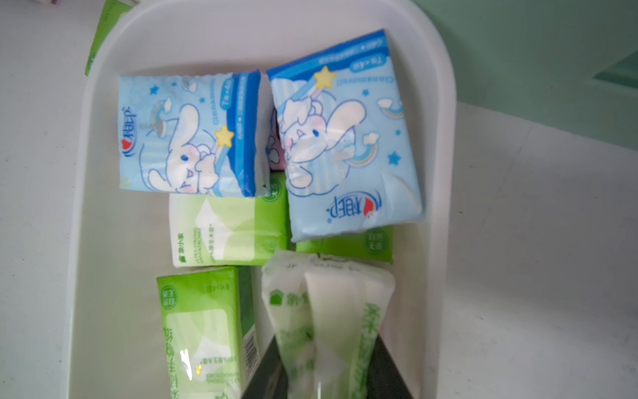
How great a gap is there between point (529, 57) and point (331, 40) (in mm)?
82

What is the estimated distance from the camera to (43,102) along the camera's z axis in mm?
206

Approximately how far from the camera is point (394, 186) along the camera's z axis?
0.093m

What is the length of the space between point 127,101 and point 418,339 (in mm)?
163

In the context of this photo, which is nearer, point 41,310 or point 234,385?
point 234,385

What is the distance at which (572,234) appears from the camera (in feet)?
0.445

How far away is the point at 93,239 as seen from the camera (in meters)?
0.120

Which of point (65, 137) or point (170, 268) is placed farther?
point (65, 137)

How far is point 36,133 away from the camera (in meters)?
0.207

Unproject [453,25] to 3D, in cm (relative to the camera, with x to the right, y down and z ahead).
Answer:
(5.3, -6.4, 9.8)

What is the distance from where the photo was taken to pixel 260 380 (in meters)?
0.071

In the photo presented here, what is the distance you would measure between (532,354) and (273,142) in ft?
0.586

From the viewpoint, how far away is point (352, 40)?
9.8 cm

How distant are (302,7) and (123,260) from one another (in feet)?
0.484

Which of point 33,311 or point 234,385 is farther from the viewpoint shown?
point 33,311

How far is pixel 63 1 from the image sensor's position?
0.204m

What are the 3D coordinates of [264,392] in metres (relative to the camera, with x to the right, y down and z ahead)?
(-0.015, 0.049, 0.067)
